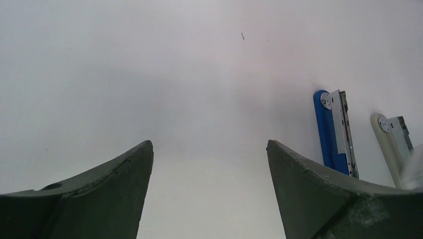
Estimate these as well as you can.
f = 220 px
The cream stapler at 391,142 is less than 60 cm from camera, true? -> Yes
